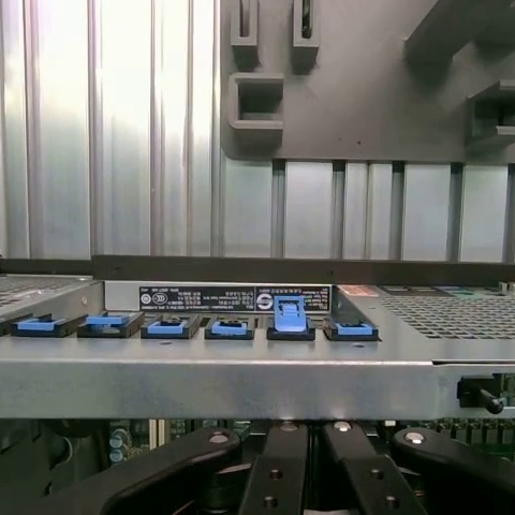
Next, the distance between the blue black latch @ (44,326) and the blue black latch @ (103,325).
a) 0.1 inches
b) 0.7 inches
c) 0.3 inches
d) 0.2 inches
b)
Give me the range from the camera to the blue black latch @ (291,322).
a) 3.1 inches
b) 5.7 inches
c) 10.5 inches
b)
